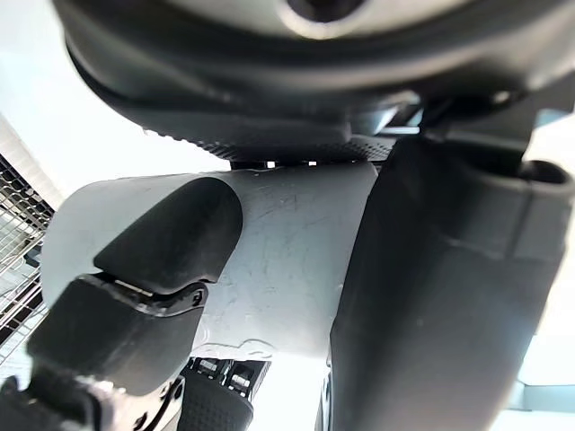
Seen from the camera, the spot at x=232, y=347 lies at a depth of 8.6 cm.
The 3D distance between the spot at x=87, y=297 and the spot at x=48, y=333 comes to 1.3 cm.
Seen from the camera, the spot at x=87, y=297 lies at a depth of 6.9 cm.
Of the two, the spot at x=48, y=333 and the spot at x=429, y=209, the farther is the spot at x=48, y=333.
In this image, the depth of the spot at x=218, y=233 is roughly 7.7 cm.
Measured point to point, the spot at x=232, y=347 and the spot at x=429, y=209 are 7.3 cm apart.
